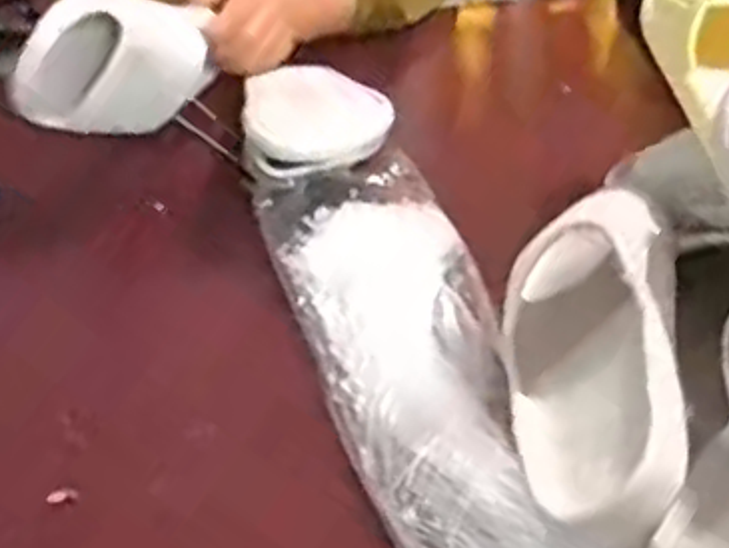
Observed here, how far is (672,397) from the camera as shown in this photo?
1.753 feet

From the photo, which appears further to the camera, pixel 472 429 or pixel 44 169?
pixel 44 169

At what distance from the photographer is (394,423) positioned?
25.14 inches

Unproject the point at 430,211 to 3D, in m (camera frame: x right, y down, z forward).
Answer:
(0.046, -0.044, 0.786)

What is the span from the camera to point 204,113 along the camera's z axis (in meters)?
0.983

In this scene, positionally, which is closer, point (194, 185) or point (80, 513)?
point (80, 513)

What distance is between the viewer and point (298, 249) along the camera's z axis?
77.6 centimetres

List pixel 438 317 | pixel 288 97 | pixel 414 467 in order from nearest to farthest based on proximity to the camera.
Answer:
pixel 414 467 → pixel 438 317 → pixel 288 97

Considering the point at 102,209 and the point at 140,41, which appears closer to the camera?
the point at 140,41

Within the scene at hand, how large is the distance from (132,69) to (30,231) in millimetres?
165

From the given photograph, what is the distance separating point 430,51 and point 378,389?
0.590 m

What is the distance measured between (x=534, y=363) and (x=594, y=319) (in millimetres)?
42

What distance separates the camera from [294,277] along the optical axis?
765mm

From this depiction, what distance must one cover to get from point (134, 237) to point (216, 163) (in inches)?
4.80

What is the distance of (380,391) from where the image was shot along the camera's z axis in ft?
2.177

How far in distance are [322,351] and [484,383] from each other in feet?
0.388

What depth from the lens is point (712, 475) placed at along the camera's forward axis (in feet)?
1.818

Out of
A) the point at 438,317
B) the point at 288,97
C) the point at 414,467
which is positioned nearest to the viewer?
the point at 414,467

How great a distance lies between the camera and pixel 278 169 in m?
0.792

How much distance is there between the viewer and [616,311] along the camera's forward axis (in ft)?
2.025

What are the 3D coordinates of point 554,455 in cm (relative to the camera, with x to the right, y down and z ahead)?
(9.7, 9.2, 57.0)

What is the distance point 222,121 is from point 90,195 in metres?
0.138

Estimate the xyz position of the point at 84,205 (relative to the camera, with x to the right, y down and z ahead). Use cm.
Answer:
(-21.3, -5.2, 88.5)
